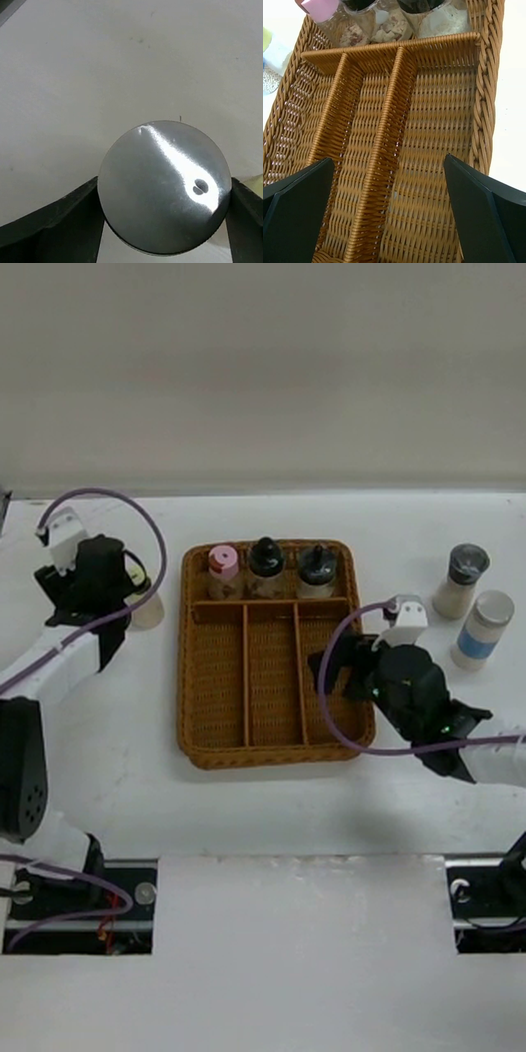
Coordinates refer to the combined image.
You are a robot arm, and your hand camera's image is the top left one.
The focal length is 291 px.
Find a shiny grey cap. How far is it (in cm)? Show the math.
Position in the image: (164, 187)
Opposite edges: (164, 121), (164, 255)
Span in the image = 255 - 121 = 134 px
True span: about 5.7 cm
Distance = focal length * true span / span in the image = 291 * 5.7 / 134 = 12.4 cm
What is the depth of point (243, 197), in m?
0.113
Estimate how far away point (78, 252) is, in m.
0.105
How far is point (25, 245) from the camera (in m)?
0.069
